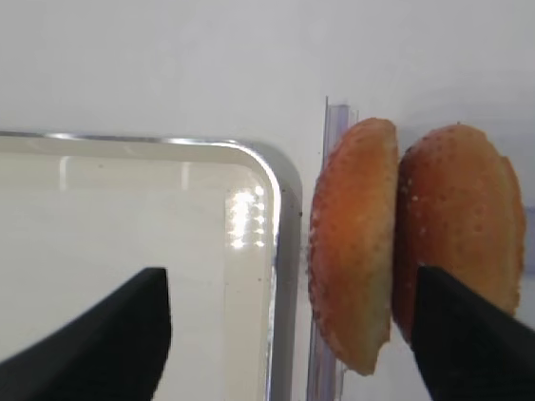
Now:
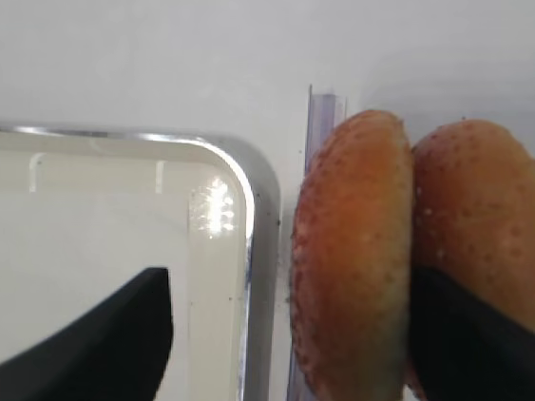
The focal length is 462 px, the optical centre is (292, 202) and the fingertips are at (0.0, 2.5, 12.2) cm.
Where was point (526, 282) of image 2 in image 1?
[486, 250]
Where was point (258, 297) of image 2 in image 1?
[284, 279]
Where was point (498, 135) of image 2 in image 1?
[473, 137]
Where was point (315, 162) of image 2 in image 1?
[327, 162]
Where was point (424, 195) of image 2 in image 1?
[413, 185]
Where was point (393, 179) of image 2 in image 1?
[383, 173]
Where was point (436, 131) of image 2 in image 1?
[428, 134]
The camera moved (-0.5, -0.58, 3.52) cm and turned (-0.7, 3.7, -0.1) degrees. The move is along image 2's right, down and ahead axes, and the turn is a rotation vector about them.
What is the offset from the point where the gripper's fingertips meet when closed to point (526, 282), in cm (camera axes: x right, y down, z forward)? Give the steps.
Match in image 1: (486, 250)
Lens distortion: small
With the camera's turn undone = (486, 250) rotated by (0.7, -3.7, 0.1) degrees = (452, 244)
Disparity in x = 452 - 526 = -74 px
Pixels from centre = 452 - 292 = 160 px
Depth = (focal length * move right - pixels from centre * move ahead) / disparity = (462 * (-0.5) - 160 * 3.52) / (-74) = (-231 - 563.2) / (-74) = -794.2 / (-74) = 10.7 cm
Right of the camera = (x - centre x) * depth / focal length = (526 - 292) * 10.7 / 462 = 5.4 cm
Down from the camera = (y - centre y) * depth / focal length = (282 - 202) * 10.7 / 462 = 1.9 cm
Offset = (right, down, depth) - fingertips = (5.4, 1.9, 10.7) - (0.0, 2.5, 12.2) = (5.4, -0.6, -1.5) cm
Would closing now pinch that exact spot? no
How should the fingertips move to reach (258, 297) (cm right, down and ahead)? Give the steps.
Match in image 1: (284, 279)
Lens distortion: small
With the camera's turn undone = (284, 279) rotated by (0.7, -3.7, 0.1) degrees = (254, 273)
Disparity in y = 273 - 297 = -24 px
Pixels from centre = 273 - 202 = 71 px
Depth = (focal length * move down - pixels from centre * move ahead) / disparity = (462 * (-0.58) - 71 * 3.52) / (-24) = (-267.96 - 249.92) / (-24) = -517.88 / (-24) = 21.6 cm
Right of the camera = (x - centre x) * depth / focal length = (258 - 292) * 21.6 / 462 = -1.6 cm
Down from the camera = (y - centre y) * depth / focal length = (297 - 202) * 21.6 / 462 = 4.4 cm
Offset = (right, down, depth) - fingertips = (-1.6, 4.4, 21.6) - (0.0, 2.5, 12.2) = (-1.6, 1.9, 9.4) cm
Would closing now pinch that exact spot? no
